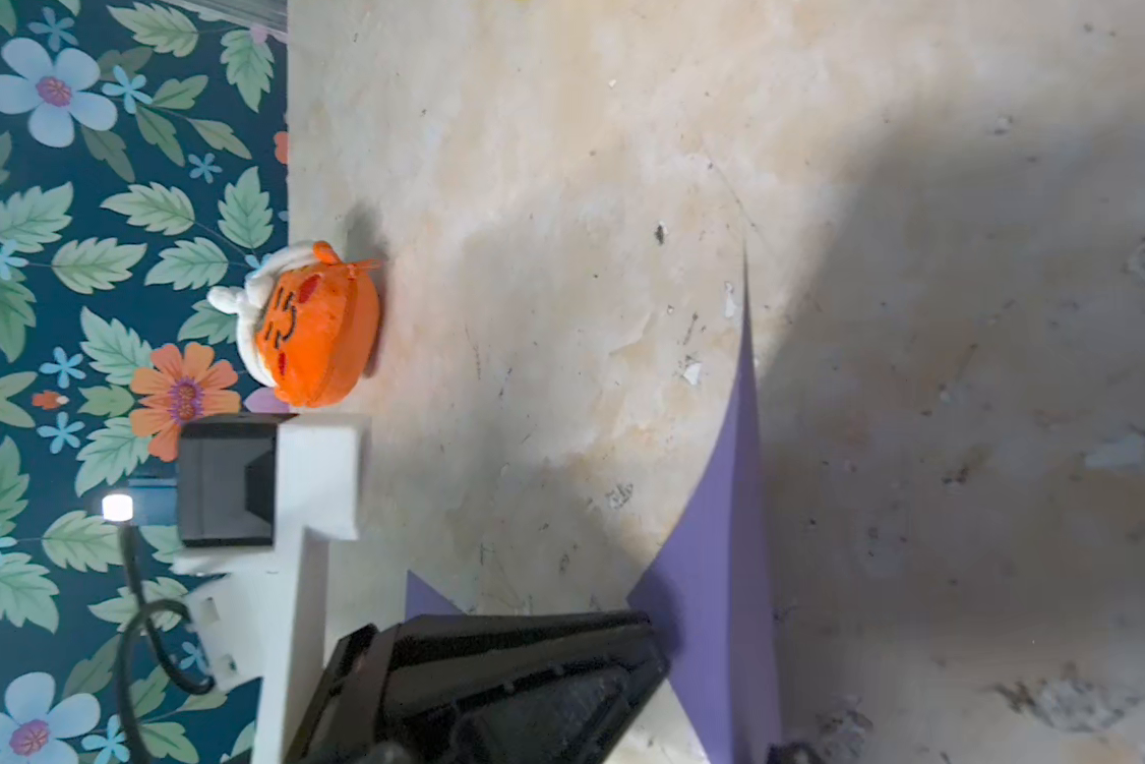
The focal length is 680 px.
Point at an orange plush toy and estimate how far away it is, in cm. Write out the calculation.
Pixel: (305, 308)
Opposite edges: (275, 253), (352, 387)
Apparent size = sqrt((352 - 275)^2 + (387 - 253)^2) = 155 px
True size: about 9.3 cm
Distance from the camera = focal length * true size / apparent size = 680 * 9.3 / 155 = 40.8 cm
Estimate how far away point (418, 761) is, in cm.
17.1
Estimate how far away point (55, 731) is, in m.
0.579
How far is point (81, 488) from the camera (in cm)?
60.6
